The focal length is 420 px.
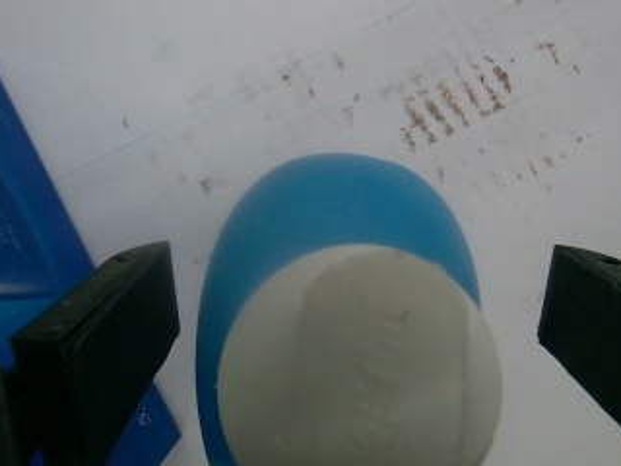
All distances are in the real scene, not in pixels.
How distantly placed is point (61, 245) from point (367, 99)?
0.18m

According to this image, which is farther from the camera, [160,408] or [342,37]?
[342,37]

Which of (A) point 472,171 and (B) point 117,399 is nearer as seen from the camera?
(B) point 117,399

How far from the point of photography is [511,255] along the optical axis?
23.7 cm

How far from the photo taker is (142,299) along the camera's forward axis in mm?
84

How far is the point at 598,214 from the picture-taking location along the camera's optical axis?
9.40 inches

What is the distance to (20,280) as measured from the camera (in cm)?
16.7

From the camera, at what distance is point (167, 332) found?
9.7cm

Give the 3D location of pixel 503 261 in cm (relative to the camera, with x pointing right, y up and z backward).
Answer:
(11.0, -1.6, -23.7)

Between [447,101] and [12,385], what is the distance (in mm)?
238

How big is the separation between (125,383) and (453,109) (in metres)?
0.22

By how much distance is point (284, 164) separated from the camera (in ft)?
0.78

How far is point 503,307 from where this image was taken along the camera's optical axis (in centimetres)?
23.6

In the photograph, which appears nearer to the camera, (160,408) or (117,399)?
(117,399)

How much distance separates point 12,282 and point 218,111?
0.13m

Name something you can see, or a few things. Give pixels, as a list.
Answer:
- white cap [369,358]
- blue bottle [340,220]

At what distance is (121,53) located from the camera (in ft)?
0.79

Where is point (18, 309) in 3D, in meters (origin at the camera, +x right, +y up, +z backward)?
(-0.110, -0.029, -0.159)
